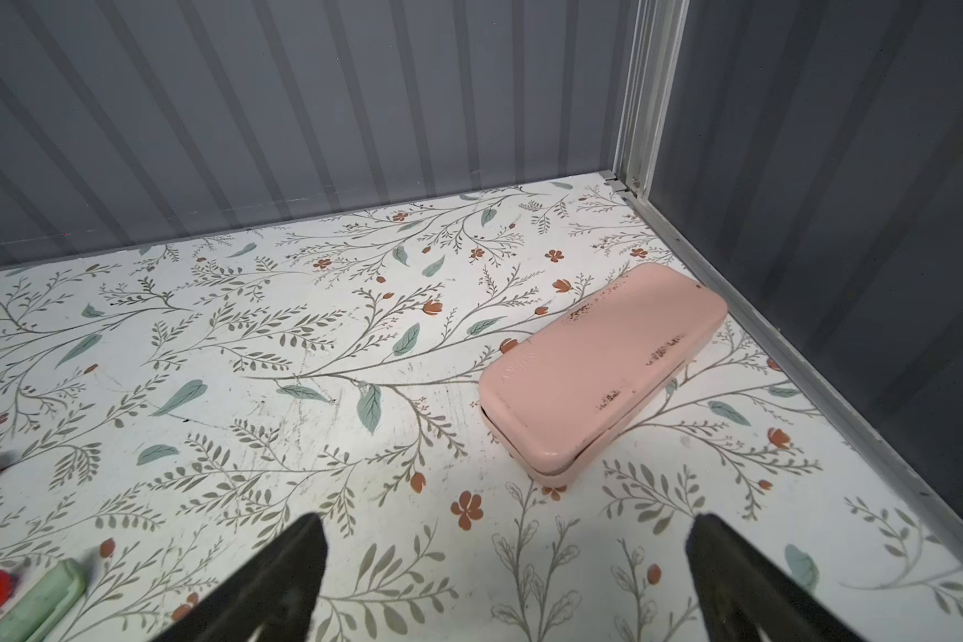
Prompt: How far must the jaws travel forward to reach the level of the pink case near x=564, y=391?
Response: 4.0 in

Prompt: Tell me if the tool tip is pointed at the pink case with no more than 0.8 in of miss. (Y/N)
Response: N

